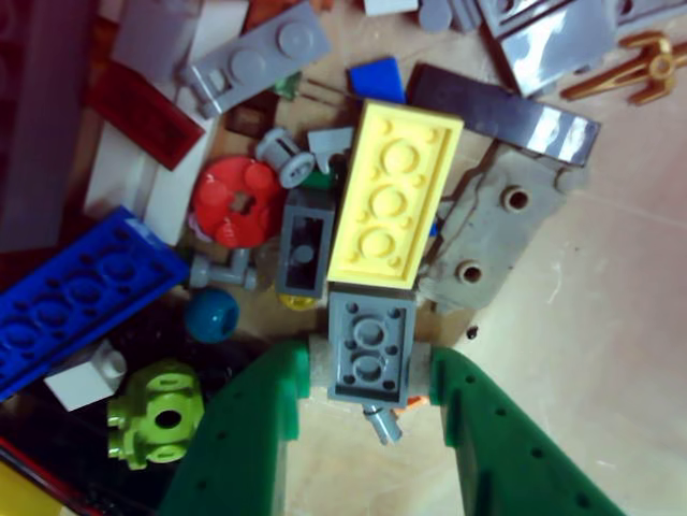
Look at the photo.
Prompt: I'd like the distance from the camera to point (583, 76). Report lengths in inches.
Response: 4.0 inches

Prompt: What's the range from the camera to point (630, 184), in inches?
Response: 4.4 inches

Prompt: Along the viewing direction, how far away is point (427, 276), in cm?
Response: 11.8 centimeters

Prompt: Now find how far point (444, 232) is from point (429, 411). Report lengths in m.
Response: 0.071 meters

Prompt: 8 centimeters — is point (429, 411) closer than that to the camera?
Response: No

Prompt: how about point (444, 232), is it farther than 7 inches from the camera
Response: No

